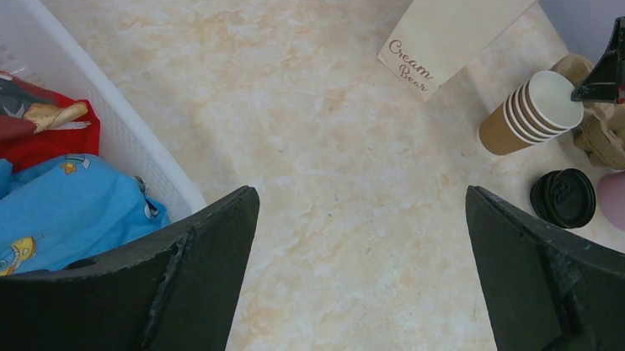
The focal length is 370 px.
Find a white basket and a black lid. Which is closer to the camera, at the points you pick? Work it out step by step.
White basket: pixel (43, 56), depth ≈ 39.5 cm
Black lid: pixel (563, 191), depth ≈ 57.8 cm
Comparison: 39.5 < 57.8
Closer: white basket
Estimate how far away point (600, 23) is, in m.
0.770
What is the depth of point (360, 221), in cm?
49.5
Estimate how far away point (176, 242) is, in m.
0.088
